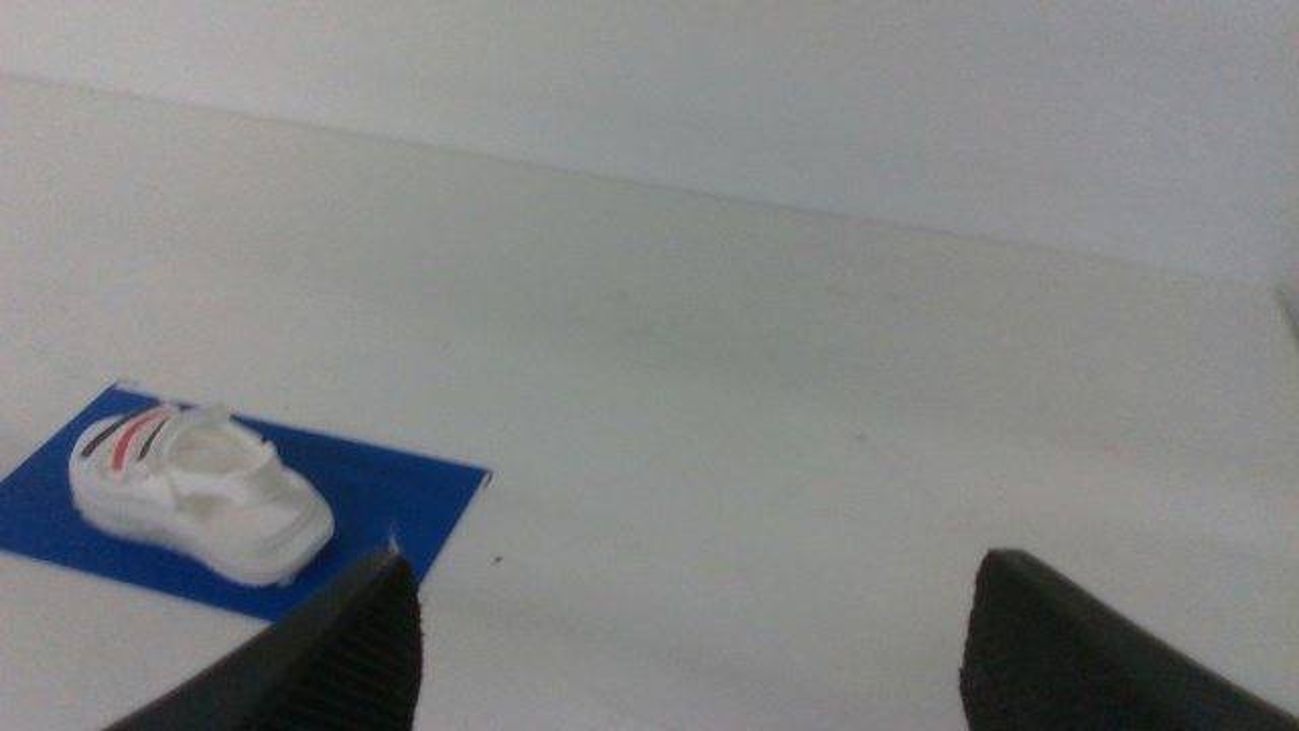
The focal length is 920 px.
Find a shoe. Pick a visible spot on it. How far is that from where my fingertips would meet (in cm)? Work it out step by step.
Where the fingertips would meet: pixel (701, 608), depth ≈ 11.9 cm
Shoe: pixel (187, 488), depth ≈ 35.0 cm
Ahead = object depth − fingertip depth = 35.0 − 11.9 = 23.1 cm
Right of the fingertips ≈ -18.2 cm
Down from the fingertips ≈ 1.6 cm
Straight-line distance = √(ahead² + right² + down²) = √(23.1² + (-18.2)² + 1.6²) = 29.5 cm
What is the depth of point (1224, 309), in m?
0.548
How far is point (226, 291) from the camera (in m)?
0.523
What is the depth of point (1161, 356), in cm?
51.0
